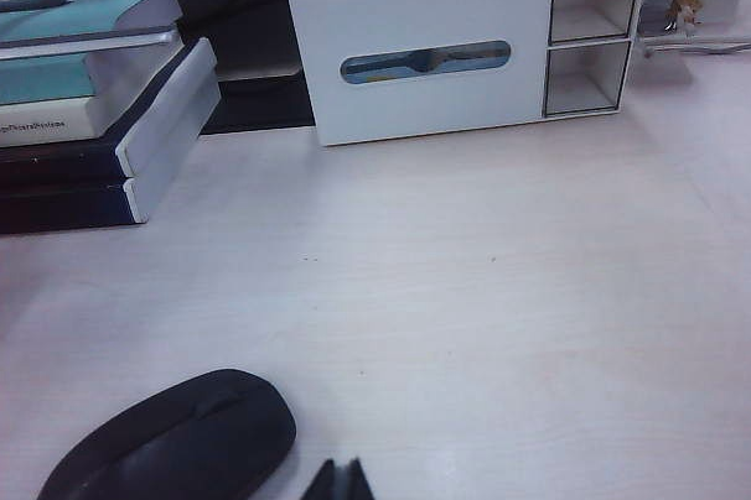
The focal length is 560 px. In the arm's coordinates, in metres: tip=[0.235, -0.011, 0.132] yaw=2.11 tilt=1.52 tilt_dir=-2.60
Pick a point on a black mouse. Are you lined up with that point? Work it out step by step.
Black mouse: at (159, 475)
Spot straight below the gripper: below the image
Gap right in the image ~ -0.082 m
Gap up in the image ~ 0.056 m
Image right, in the arm's axes = (cos(yaw), sin(yaw)) = (cos(2.11), sin(2.11)) = (-0.513, 0.858)
Image up, in the arm's axes = (-sin(yaw), cos(yaw)) = (-0.858, -0.513)
Move = gap right * image right + gap up * image up = -0.082 * (-0.513, 0.858) + 0.056 * (-0.858, -0.513) = (-0.006, -0.099) m
Goal = tip + move = (0.235, -0.011) + (-0.006, -0.099) = (0.229, -0.110) m
Length of the move = sqrt((-0.006)**2 + (-0.099)**2) = 0.099 m
Lined up (within 0.02 m)? 0.099 >= 0.02, so no
